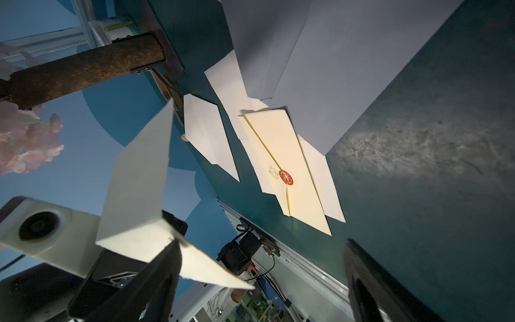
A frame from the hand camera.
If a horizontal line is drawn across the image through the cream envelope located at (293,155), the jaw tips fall below it.
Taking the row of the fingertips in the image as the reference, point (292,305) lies below it.
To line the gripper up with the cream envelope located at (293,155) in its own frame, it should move 4.9 cm to the right and 3.4 cm down.
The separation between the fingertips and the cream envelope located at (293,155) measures 17.7 cm.
